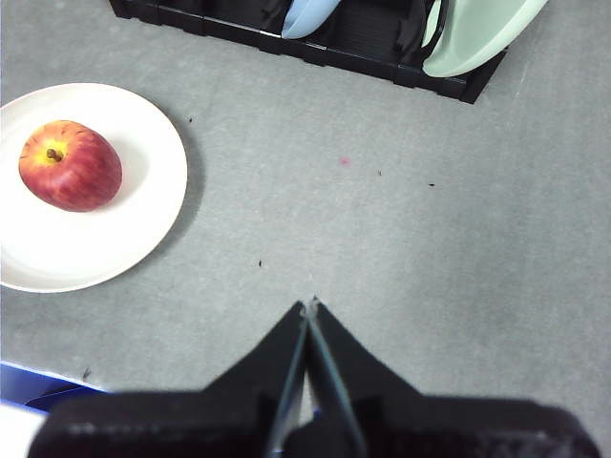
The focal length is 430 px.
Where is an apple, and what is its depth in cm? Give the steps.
Position in the image: (71, 169)
Edges: (52, 204), (90, 129)
Apparent size = sqrt((90 - 52)**2 + (204 - 129)**2) = 84 px
Actual size ~ 6.6 cm
Depth = focal length * actual size / apparent size = 430 * 6.6 / 84 = 33.8 cm
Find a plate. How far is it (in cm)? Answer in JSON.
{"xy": [58, 250], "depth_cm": 36.8}
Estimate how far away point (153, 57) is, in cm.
45.2
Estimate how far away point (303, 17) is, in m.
0.379
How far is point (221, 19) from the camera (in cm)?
44.9
